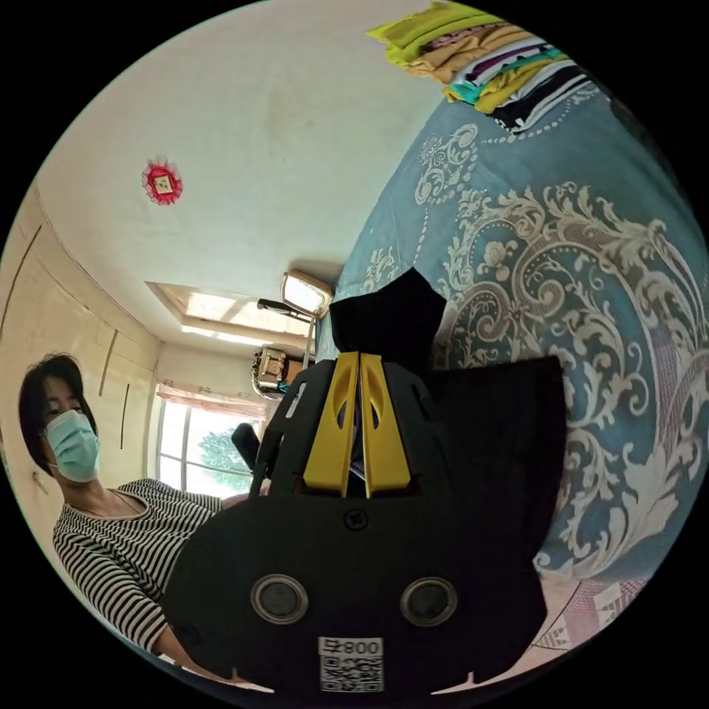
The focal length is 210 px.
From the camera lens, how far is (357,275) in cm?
98.1

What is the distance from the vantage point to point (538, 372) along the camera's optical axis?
16.1 cm

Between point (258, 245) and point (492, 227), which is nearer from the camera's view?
point (492, 227)

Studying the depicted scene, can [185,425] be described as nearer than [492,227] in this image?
No

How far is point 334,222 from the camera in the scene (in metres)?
1.034

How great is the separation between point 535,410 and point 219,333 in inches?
141.31

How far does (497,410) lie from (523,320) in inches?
4.25

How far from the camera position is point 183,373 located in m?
3.428

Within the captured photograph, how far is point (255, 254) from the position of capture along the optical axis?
51.34 inches

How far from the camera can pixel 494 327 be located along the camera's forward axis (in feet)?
0.757

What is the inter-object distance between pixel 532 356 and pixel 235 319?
312.7cm

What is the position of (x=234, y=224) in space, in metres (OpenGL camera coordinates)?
(-0.786, 0.872, -1.018)

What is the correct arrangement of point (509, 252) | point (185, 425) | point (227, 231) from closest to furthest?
point (509, 252) → point (227, 231) → point (185, 425)

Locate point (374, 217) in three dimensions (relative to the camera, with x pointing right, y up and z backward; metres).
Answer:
(0.080, 0.669, -0.834)

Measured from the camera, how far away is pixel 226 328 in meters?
2.791

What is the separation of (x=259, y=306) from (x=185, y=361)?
304.1 cm

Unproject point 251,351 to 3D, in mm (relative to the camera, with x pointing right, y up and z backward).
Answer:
(-1945, 174, -3524)

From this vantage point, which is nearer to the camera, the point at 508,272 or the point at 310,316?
the point at 508,272

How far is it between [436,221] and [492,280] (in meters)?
0.246

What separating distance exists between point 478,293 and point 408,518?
1.011 feet

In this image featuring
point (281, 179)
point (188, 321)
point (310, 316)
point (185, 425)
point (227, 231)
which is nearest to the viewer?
point (281, 179)

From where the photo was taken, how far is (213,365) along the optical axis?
12.068ft

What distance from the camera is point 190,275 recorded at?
1.506 m
